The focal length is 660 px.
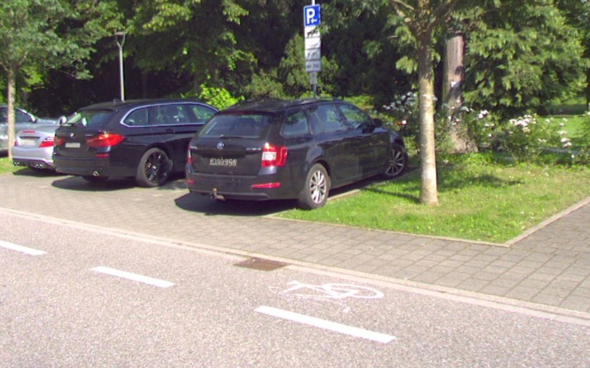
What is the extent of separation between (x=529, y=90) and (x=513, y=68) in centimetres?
105

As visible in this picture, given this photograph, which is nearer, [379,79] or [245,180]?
[245,180]

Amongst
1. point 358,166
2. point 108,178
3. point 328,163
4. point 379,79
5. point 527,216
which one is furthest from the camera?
point 379,79

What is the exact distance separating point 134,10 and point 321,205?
51.7ft

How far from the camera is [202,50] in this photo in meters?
26.0

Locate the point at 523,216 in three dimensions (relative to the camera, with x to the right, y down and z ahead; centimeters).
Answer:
(262, 35, 791)

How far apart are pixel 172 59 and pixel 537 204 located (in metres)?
18.1

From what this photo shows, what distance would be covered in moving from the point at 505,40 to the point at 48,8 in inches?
511

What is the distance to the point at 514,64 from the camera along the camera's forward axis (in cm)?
1994

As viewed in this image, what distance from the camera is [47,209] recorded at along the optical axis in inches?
394

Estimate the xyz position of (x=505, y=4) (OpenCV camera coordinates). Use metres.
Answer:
(2.62, -2.17, 8.21)

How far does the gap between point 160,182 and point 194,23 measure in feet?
49.9

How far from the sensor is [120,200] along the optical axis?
10.4 metres

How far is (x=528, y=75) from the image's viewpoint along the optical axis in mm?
19663

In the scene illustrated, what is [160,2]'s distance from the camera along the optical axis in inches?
851

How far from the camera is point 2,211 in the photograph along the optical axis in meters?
9.98

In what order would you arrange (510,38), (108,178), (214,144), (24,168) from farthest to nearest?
(510,38) → (24,168) → (108,178) → (214,144)

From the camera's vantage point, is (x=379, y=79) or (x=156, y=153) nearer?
(x=156, y=153)

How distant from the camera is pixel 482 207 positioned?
840 cm

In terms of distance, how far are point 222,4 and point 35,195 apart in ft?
42.4

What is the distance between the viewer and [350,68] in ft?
85.2

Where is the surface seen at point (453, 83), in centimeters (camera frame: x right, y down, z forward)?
(503, -313, 2123)

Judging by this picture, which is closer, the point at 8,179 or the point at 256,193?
the point at 256,193
